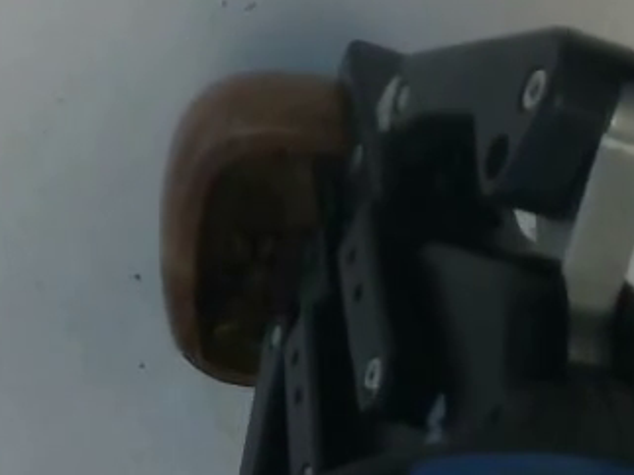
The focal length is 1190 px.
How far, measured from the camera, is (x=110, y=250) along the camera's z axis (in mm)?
408

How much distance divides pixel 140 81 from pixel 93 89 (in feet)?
0.050

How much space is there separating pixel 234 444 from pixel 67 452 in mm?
72

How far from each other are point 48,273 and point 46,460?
11.7 centimetres

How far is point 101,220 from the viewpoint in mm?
398

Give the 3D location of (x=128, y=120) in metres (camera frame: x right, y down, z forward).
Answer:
(-0.058, -0.036, 0.368)

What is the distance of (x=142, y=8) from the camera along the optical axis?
0.339 meters

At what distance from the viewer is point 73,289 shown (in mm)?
423

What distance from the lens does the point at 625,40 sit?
0.343 metres

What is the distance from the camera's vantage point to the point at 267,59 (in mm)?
350

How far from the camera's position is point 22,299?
427mm

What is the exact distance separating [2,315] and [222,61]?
0.145m

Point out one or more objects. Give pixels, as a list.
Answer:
- cup (238, 222)

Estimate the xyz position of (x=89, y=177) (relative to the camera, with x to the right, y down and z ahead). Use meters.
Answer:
(-0.074, -0.020, 0.385)

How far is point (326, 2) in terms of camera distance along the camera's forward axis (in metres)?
0.336
